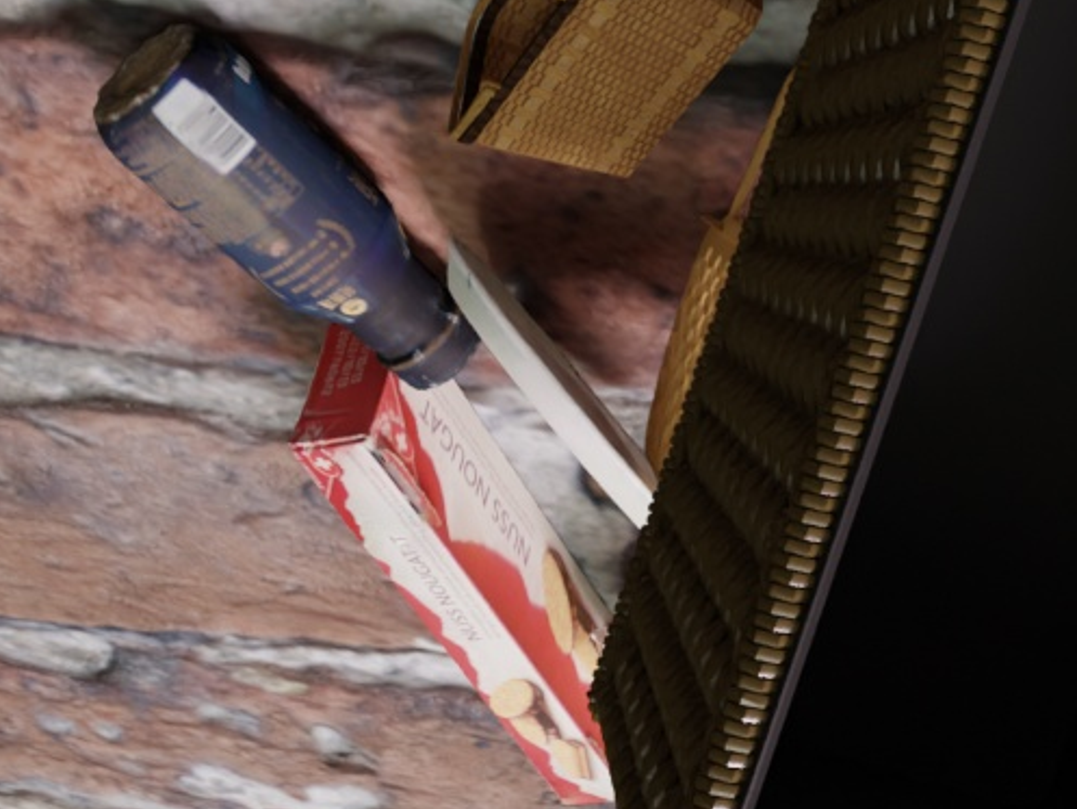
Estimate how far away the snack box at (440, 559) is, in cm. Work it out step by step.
Endpoints: (310, 386), (612, 798)
True span ≈ 22.7 cm
Span in pixels = √((612 − 310)² + (798 − 386)²) = 511 px
Focal length ≈ 1990 px
Depth = focal length × true span ÷ span in pixels = 1990 × 22.7 ÷ 511 = 88.4 cm
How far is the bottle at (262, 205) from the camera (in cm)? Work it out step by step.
Endpoints: (127, 57), (465, 364)
True span ≈ 16.8 cm
Span in pixels = √((465 − 127)² + (364 − 57)²) = 457 px
Depth = focal length × true span ÷ span in pixels = 1990 × 16.8 ÷ 457 = 73.2 cm
